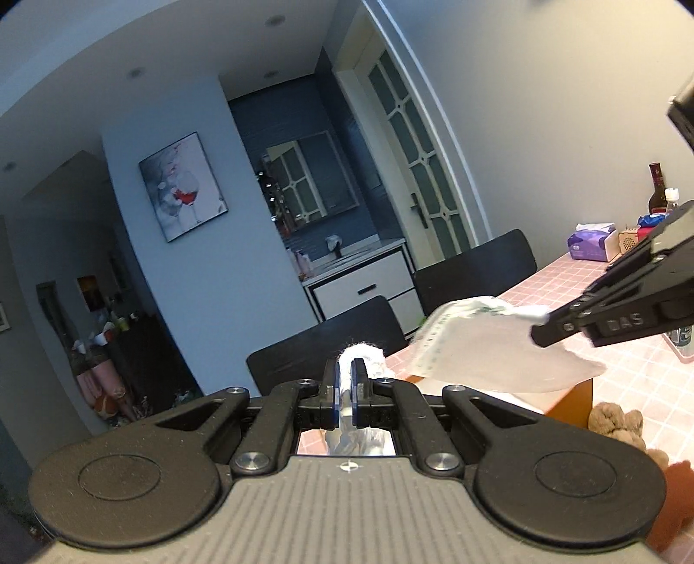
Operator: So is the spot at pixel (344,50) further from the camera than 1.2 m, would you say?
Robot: Yes
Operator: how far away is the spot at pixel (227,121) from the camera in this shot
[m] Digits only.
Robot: 1.75
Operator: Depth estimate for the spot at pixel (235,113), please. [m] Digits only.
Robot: 2.23
